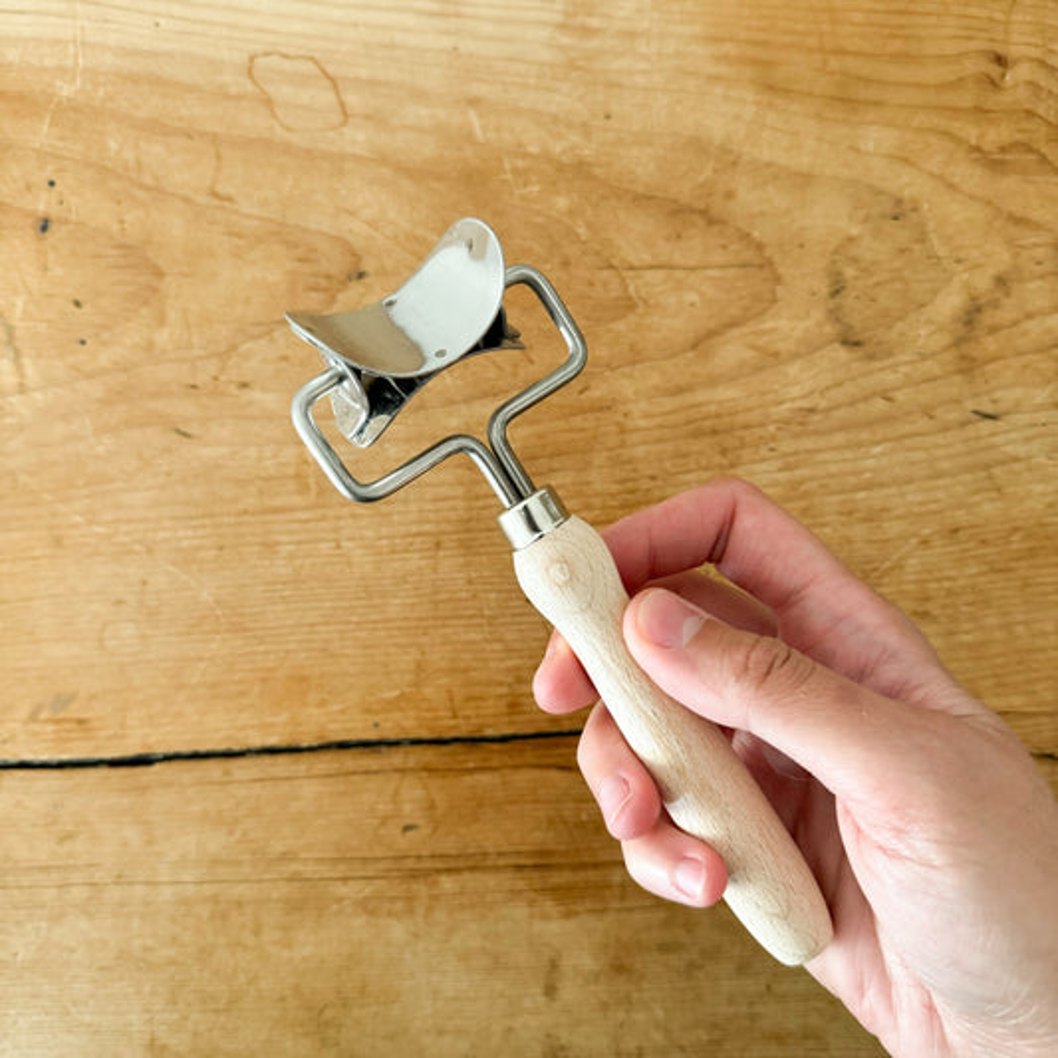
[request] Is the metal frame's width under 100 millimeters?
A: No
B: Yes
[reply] B
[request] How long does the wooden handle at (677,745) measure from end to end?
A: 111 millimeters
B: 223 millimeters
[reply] A
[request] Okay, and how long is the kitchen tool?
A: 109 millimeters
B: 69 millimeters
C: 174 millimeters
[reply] C
